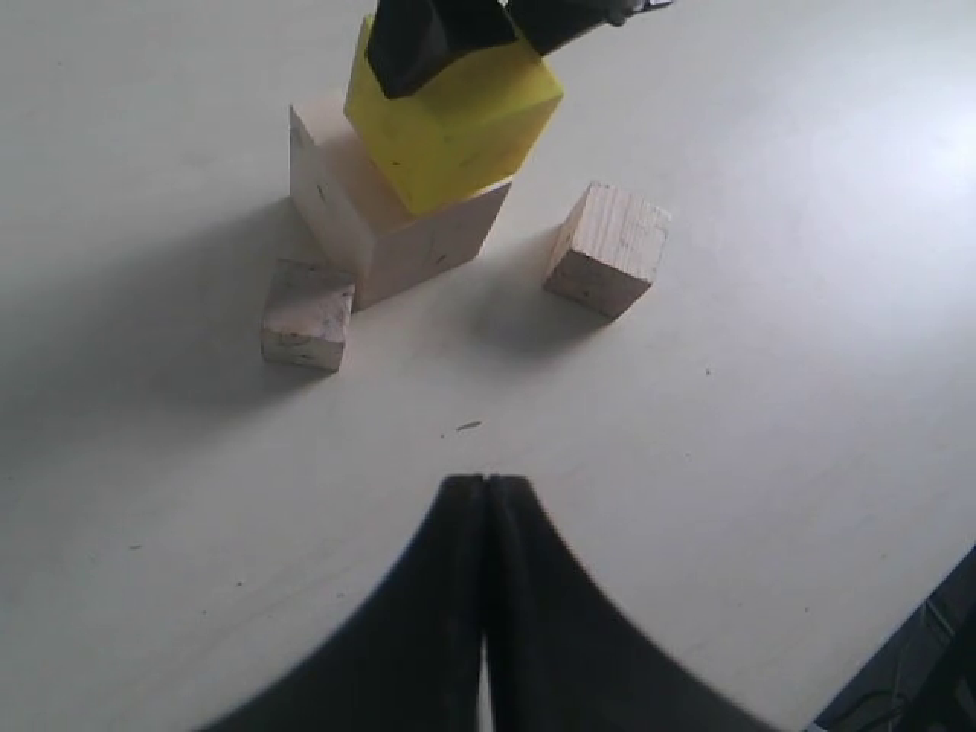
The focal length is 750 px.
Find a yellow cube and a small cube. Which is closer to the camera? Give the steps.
Yellow cube: at (446, 141), depth ≈ 28.1 cm
Small cube: at (612, 240), depth ≈ 40.1 cm
Comparison: 28.1 < 40.1
Closer to the camera: yellow cube
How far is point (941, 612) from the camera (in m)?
0.424
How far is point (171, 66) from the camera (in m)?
0.437
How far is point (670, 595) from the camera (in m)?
0.385
